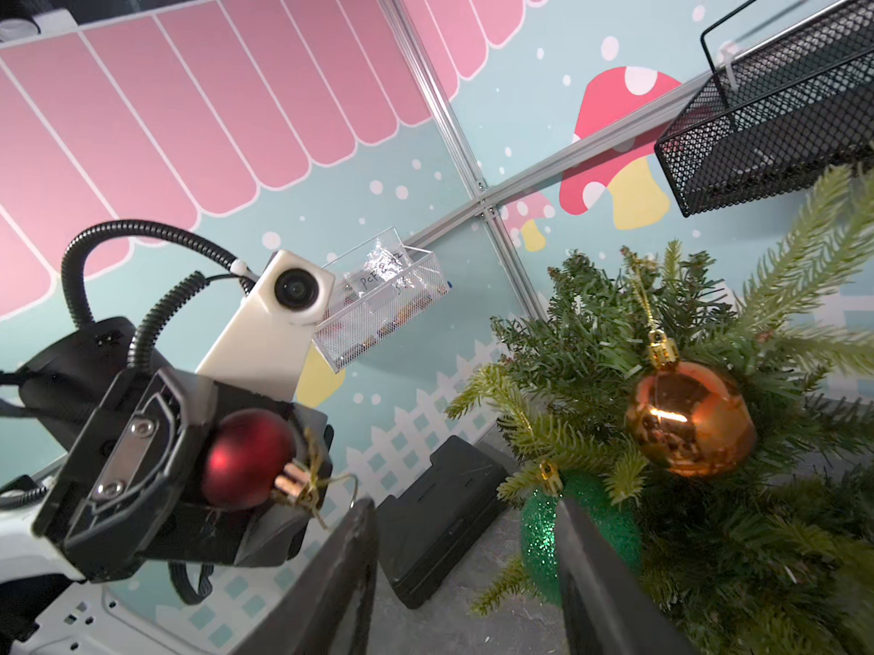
three-part TCP move to the dark red ball @ (245,459): 67 millimeters left, 4 millimeters up and 17 millimeters forward
